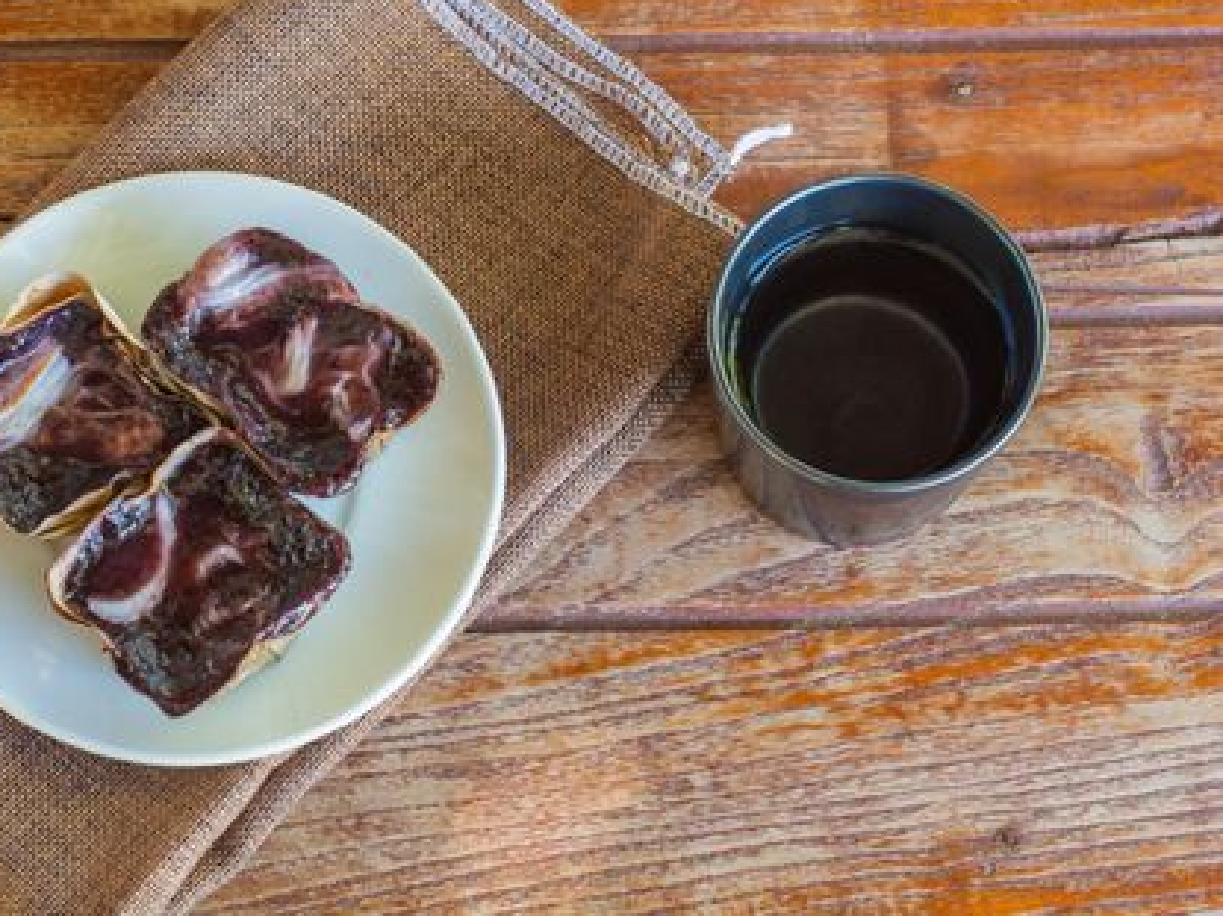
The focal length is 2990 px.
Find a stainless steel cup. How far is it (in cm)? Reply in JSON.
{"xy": [932, 228], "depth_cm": 74.8}
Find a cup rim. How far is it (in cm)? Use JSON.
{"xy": [909, 481], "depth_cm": 71.3}
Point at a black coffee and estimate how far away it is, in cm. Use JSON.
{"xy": [870, 354], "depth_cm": 76.5}
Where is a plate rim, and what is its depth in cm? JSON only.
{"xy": [337, 717], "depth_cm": 73.5}
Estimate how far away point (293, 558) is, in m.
0.733
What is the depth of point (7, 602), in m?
0.754
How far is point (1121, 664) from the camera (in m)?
0.790
